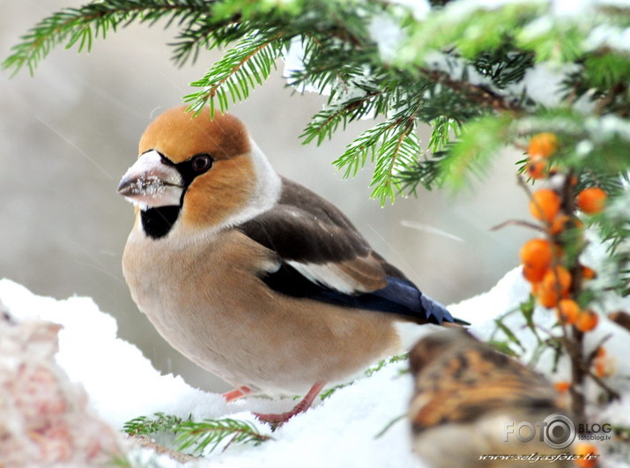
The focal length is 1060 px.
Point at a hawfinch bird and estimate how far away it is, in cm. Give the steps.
Pixel: (255, 265)
Endpoints: (137, 162), (369, 363)
Size in the image = √((369 - 137)² + (363 - 162)²) = 307 px
Actual size ≈ 13.8 cm
Distance from the camera = focal length × actual size / size in the image = 1060 × 13.8 / 307 = 47.6 cm
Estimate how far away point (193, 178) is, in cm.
47.0
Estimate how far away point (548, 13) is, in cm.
28.7
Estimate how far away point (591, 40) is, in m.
0.292
